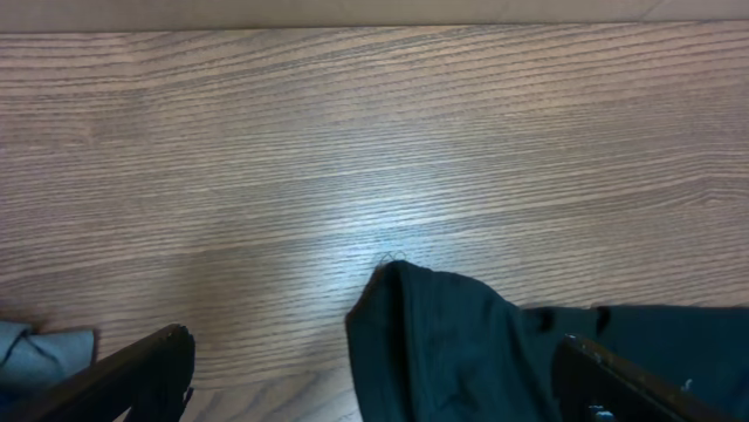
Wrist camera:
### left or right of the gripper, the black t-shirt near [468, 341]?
right

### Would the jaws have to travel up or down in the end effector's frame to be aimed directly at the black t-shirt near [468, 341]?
down

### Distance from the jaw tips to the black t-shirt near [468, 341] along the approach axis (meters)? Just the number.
0.111

